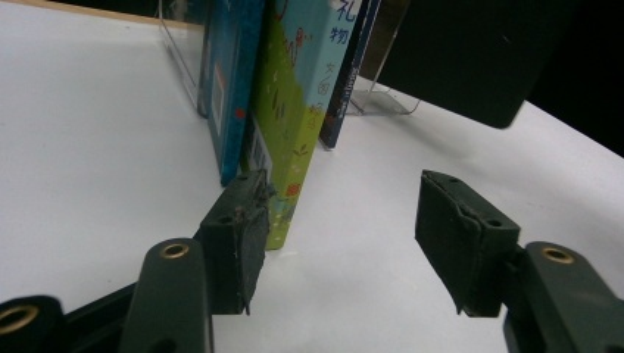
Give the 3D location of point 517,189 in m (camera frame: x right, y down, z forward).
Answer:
(0.197, 0.011, 0.306)

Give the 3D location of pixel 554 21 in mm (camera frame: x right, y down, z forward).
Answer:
(183, -118, 241)

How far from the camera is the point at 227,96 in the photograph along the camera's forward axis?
163 millimetres

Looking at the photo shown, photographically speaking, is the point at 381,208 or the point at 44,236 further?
the point at 381,208

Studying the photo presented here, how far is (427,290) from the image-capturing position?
0.585ft

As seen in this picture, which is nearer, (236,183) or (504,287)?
(504,287)

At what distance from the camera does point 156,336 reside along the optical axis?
47mm

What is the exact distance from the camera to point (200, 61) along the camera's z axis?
0.686 ft

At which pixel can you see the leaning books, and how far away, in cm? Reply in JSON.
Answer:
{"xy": [287, 125], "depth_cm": 12.7}

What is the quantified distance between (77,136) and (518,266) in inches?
8.70

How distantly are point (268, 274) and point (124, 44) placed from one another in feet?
0.844

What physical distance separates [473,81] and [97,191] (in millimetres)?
293

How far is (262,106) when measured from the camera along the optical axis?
0.152m

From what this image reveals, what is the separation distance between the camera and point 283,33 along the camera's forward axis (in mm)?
125

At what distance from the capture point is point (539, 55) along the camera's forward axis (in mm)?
252

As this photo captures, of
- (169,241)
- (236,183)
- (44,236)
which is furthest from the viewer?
(44,236)

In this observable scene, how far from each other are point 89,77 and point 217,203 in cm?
22.2

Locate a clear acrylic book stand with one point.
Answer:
[383,99]

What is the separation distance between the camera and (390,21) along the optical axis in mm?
271
